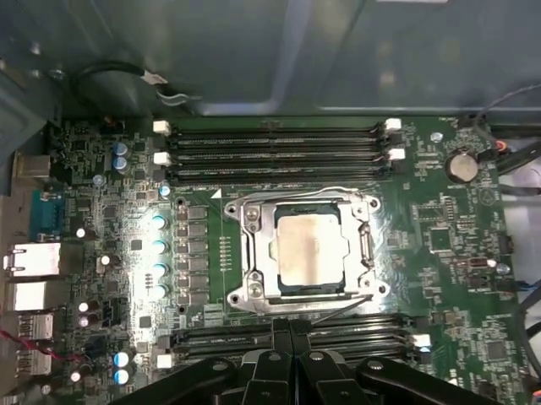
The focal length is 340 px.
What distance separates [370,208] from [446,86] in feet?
0.288

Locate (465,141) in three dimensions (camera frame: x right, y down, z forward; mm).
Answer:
(142, -47, 239)

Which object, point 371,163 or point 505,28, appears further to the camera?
point 371,163

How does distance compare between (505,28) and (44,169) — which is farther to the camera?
(44,169)

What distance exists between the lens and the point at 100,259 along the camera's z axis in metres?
0.198

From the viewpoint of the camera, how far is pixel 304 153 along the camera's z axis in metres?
0.224

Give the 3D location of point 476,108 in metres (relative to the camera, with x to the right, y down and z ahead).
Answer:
(0.147, -0.069, 0.235)

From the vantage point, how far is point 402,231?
223mm

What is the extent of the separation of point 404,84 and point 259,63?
0.089 m

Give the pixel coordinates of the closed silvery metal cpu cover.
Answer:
(254, 253)

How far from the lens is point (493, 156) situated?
0.745 feet

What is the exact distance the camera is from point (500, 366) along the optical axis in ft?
0.706

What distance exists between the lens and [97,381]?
0.191 meters

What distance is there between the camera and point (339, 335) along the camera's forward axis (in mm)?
206

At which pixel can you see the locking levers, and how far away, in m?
(337, 309), 0.209 m

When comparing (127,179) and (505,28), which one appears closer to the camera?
(505,28)

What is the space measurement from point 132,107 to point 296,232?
127 millimetres

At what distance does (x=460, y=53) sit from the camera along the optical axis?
170 mm

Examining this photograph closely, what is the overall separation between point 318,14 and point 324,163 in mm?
100
